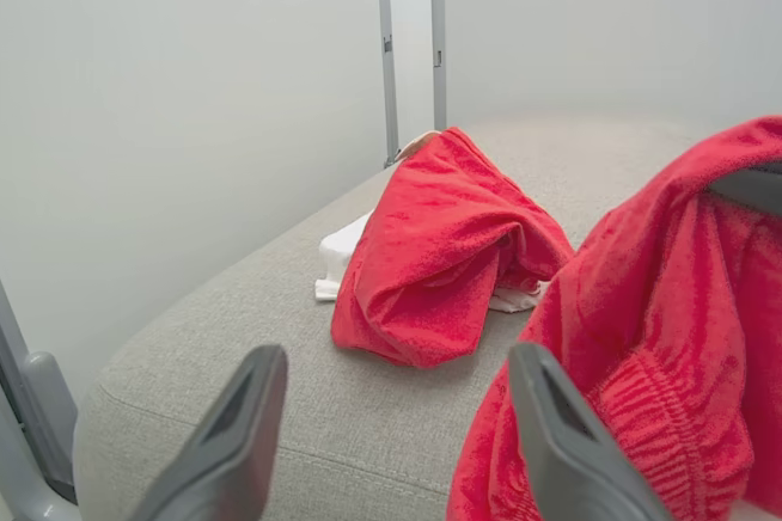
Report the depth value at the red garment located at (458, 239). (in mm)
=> 346 millimeters
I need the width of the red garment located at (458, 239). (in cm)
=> 10.0 centimeters
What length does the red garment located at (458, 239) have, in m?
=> 0.155 meters
